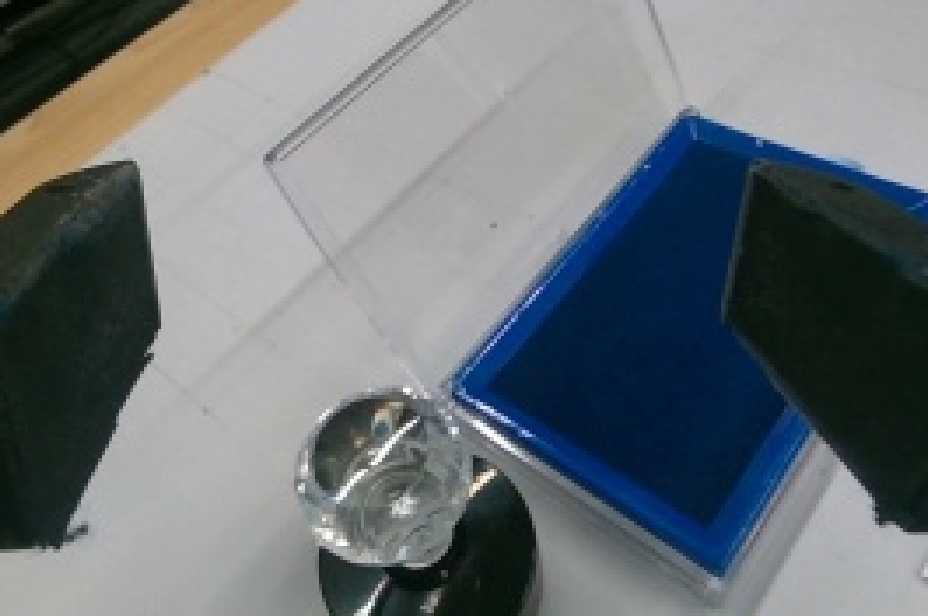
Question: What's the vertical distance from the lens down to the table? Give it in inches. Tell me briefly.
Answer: It's 7.9 inches up.

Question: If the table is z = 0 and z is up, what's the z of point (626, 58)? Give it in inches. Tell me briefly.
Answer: It's 1.6 inches up.

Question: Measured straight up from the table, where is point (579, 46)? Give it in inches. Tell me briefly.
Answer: Its height is 2.2 inches.

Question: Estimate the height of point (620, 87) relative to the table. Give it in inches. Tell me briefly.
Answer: Its height is 1.3 inches.

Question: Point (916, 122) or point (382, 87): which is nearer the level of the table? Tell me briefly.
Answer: It's point (916, 122).

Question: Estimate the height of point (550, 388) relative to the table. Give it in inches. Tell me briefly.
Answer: Its height is 0.6 inches.

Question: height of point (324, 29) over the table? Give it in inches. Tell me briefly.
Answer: It's 0.0 inches up.

